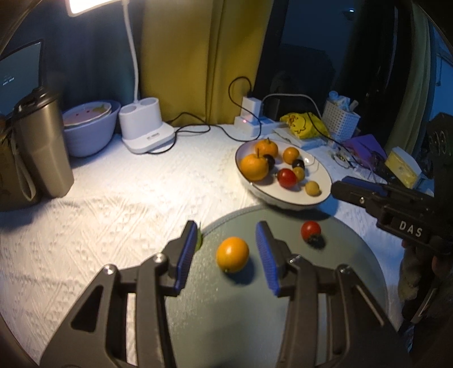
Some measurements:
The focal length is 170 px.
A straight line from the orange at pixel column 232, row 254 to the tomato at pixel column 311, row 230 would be 10.8 centimetres long.
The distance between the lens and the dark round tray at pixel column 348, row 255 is 18.8 centimetres.
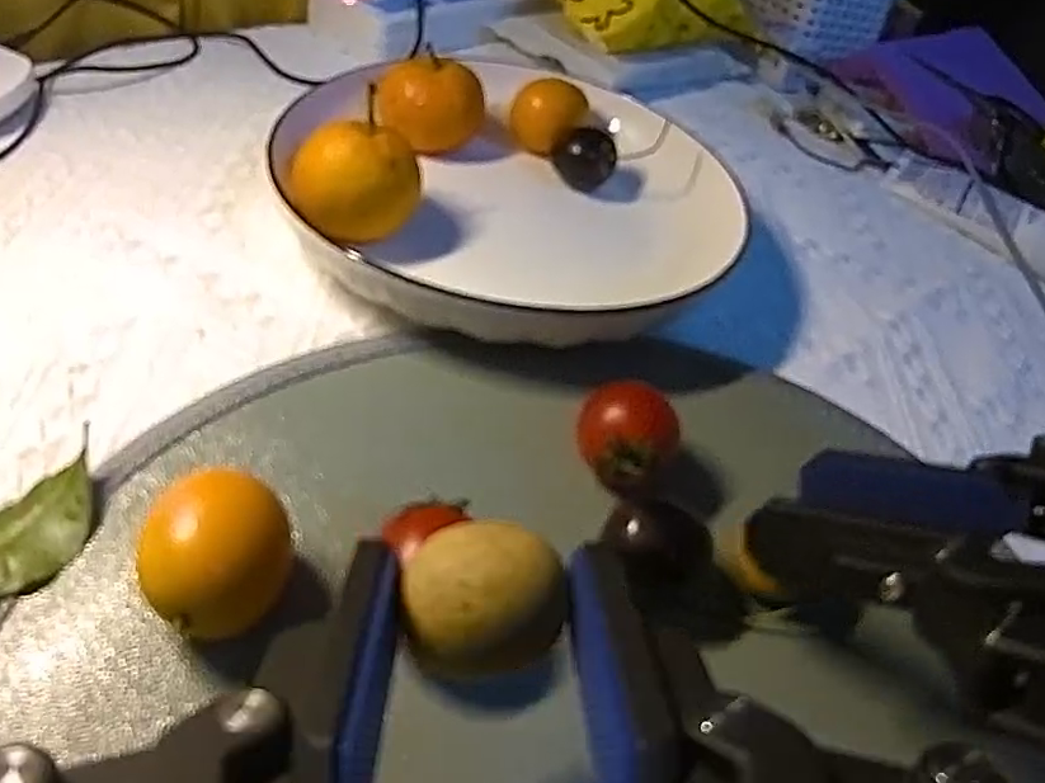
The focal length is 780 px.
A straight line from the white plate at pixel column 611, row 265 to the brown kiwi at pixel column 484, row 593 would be 19.0 centimetres long.
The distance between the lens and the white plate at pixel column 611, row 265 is 27.8 centimetres.
